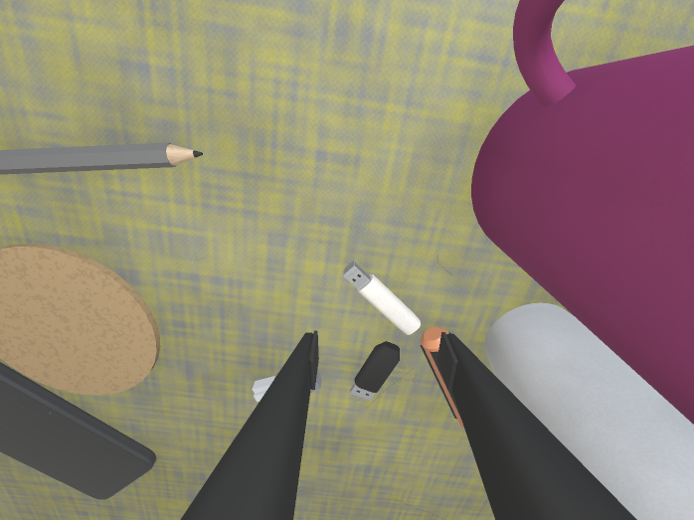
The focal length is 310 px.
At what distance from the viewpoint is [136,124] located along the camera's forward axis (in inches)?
5.23

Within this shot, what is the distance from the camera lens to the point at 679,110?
5.9 cm

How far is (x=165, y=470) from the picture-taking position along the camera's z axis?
23.8cm

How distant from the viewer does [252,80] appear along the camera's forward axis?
0.409 ft

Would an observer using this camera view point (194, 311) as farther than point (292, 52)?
Yes

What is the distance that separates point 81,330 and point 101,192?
0.282ft

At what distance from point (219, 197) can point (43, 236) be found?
0.095m

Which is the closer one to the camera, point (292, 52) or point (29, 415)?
point (292, 52)

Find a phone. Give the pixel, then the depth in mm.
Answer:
[62, 437], 211 mm

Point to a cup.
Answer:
[603,414]

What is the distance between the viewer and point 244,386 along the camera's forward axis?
0.651 feet

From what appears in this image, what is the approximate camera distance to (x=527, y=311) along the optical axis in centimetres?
16.3

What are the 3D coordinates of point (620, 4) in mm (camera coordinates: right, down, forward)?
(101, -95, 112)

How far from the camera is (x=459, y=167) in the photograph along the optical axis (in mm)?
138

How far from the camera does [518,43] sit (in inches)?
3.54

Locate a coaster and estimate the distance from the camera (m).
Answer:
(70, 320), 0.174 m

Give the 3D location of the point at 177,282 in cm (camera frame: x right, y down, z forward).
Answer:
(-9.1, 1.2, 16.6)

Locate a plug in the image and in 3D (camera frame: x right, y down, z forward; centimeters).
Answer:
(382, 298), at (1.8, 2.0, 15.7)

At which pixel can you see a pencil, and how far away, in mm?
(89, 158), 130 mm

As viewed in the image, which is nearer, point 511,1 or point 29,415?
point 511,1

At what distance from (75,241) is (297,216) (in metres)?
0.115

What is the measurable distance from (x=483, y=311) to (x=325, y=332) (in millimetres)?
90

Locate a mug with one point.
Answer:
(608, 198)
